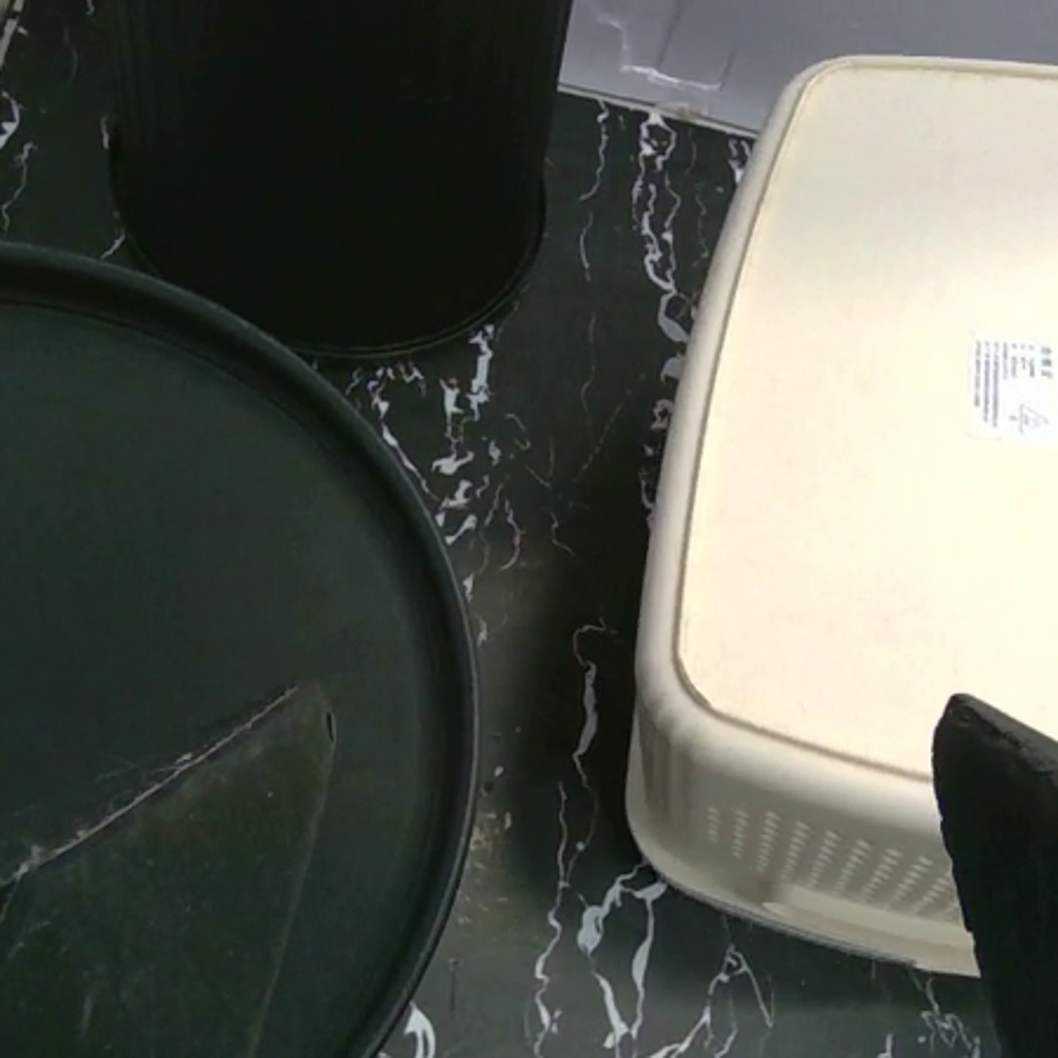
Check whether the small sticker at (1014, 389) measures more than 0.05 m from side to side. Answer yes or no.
no

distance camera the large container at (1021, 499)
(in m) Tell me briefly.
Its depth is about 0.331 m.

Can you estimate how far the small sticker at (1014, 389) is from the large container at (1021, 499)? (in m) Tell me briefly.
Straight line: 0.044 m.

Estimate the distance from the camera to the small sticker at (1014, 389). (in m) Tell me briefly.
Maybe 0.350 m.

